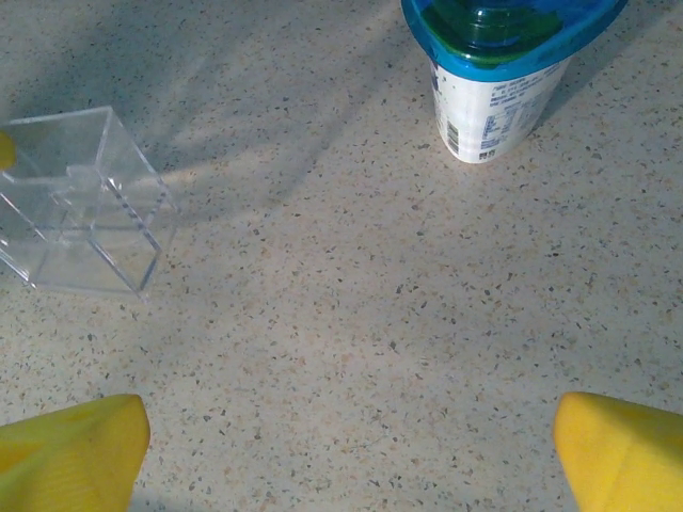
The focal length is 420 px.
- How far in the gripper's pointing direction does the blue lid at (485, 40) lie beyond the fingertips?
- Approx. 11.9 cm.
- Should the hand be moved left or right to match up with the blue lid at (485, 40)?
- Right.
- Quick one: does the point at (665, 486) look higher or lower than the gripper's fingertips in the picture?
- Lower.
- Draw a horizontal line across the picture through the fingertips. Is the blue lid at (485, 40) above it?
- Yes.
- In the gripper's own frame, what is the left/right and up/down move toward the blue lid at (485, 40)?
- Right: 5.4 cm, then up: 7.8 cm.
